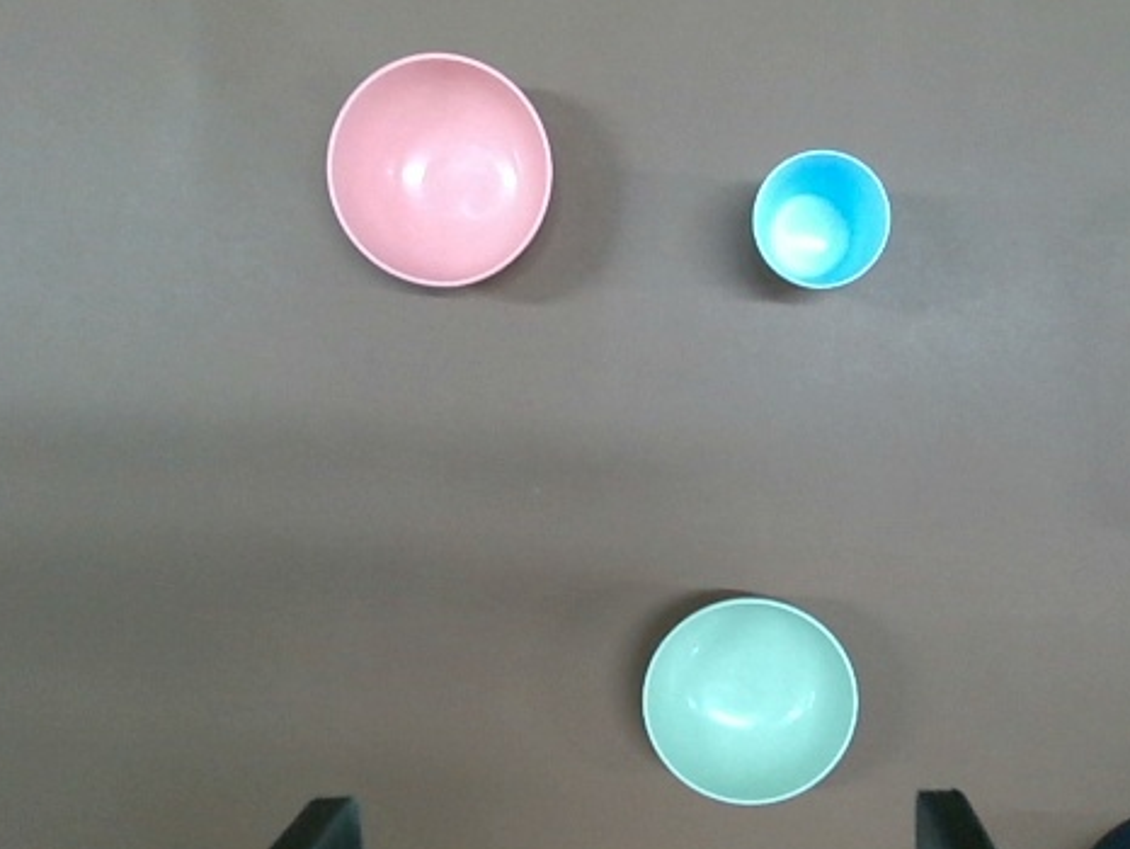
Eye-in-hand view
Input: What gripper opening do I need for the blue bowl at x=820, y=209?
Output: 0.08 metres
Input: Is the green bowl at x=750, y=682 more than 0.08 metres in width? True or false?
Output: True
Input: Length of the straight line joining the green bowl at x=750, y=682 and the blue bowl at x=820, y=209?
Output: 0.31 metres
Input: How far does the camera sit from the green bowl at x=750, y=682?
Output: 0.63 metres
